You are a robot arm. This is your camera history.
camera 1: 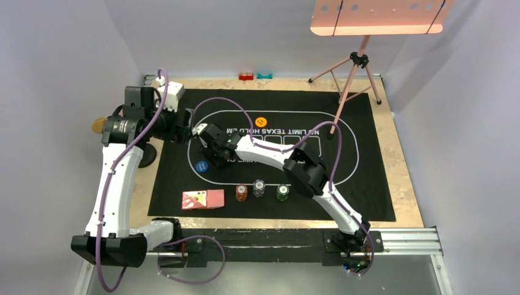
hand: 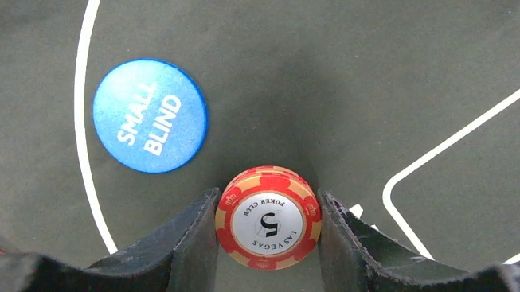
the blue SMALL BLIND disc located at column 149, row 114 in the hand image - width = 0.05 m
